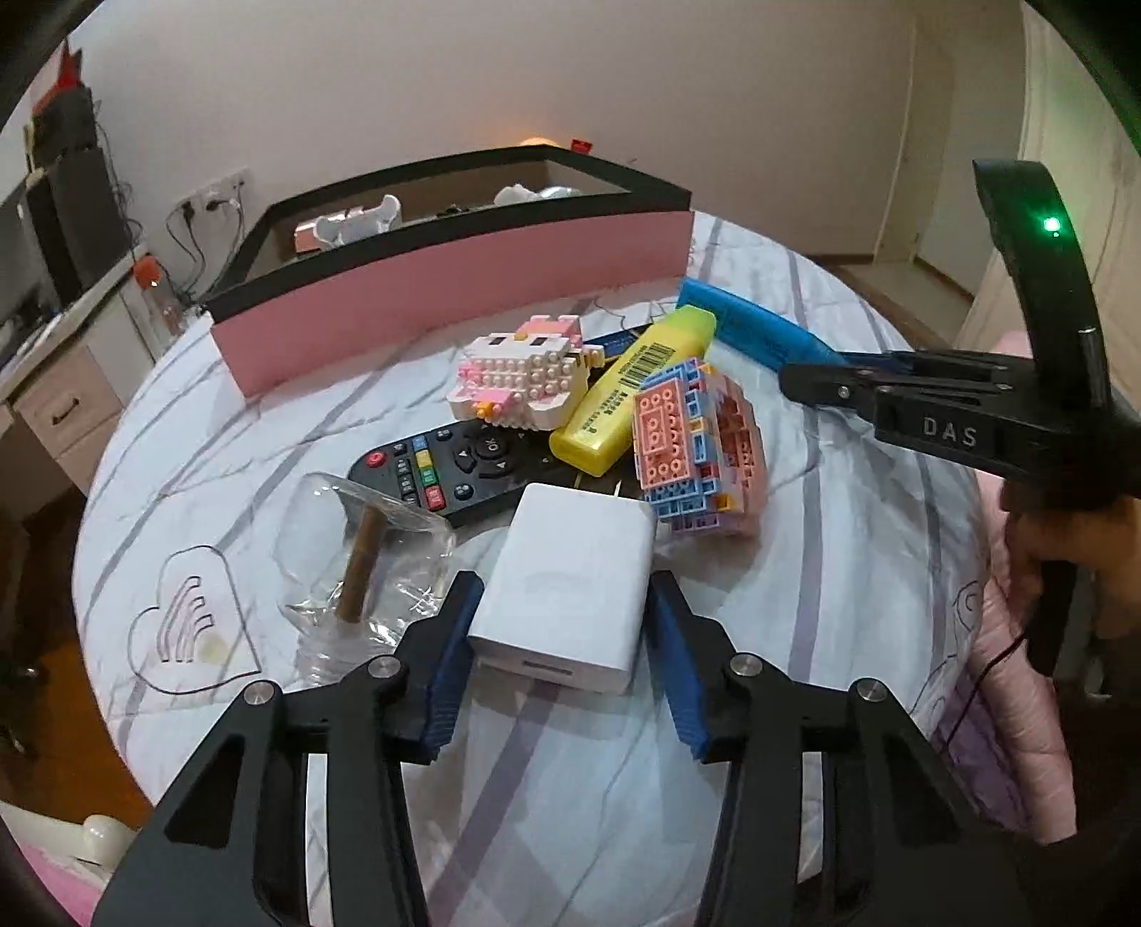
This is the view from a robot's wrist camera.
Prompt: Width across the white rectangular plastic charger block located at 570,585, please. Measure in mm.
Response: About 37 mm across.

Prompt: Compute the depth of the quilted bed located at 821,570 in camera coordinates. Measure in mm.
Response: The camera is 122 mm from the quilted bed located at 821,570.

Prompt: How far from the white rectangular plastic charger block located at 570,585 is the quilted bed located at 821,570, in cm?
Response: Best guess: 8.5 cm.

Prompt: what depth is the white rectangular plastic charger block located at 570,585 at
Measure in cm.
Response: Somewhere near 10.2 cm.

